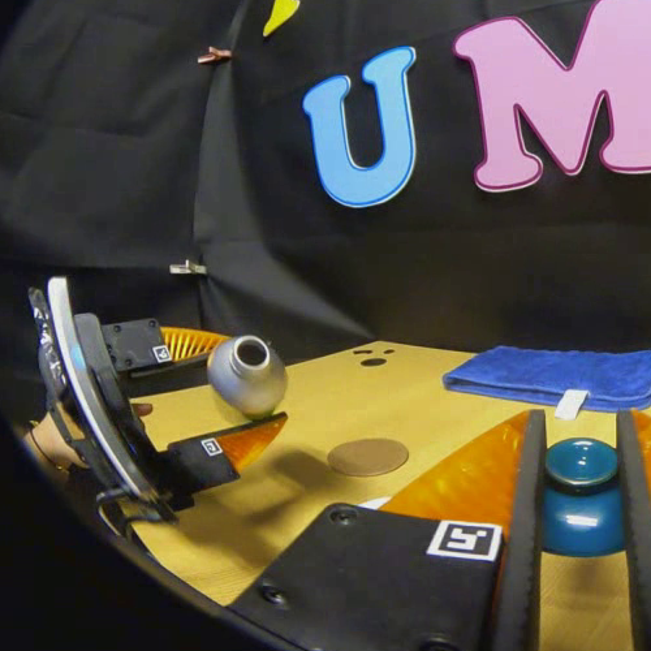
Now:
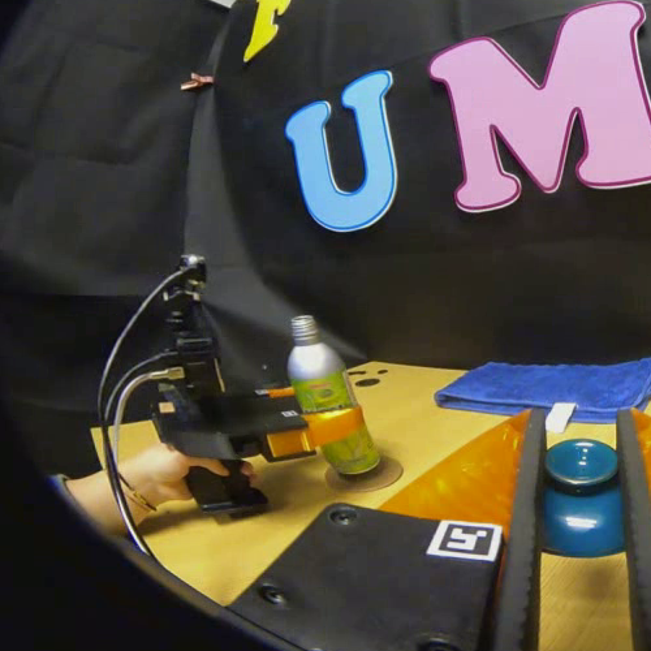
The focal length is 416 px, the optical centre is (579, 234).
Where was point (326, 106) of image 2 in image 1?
[345, 80]
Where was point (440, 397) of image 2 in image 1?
[448, 380]
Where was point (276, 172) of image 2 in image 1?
[292, 146]
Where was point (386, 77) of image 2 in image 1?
[408, 53]
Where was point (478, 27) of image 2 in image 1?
[505, 7]
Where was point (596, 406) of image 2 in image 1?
[609, 395]
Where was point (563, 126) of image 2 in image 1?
[588, 109]
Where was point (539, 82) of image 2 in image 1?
[567, 63]
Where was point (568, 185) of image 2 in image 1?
[591, 168]
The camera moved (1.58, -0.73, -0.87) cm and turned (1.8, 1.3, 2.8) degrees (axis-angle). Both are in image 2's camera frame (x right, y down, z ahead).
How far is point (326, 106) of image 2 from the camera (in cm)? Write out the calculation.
In image 1: (345, 80)
Lens distortion: too large to triangulate
Depth by eye ≈ 75.7 cm
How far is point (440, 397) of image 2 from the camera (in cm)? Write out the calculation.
In image 1: (448, 380)
Lens distortion: too large to triangulate
Depth by eye ≈ 64.7 cm
